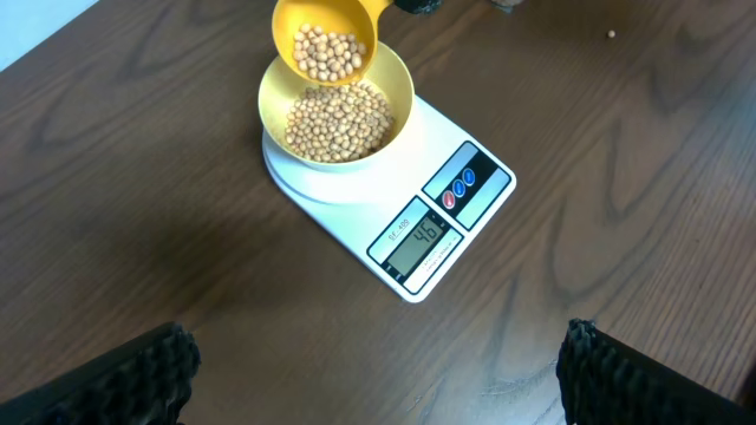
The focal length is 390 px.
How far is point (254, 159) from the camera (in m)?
0.365
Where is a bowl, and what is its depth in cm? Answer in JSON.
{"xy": [281, 86], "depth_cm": 31.5}
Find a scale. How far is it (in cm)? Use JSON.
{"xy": [405, 210], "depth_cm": 32.8}
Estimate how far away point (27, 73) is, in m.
0.393
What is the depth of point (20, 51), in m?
0.400
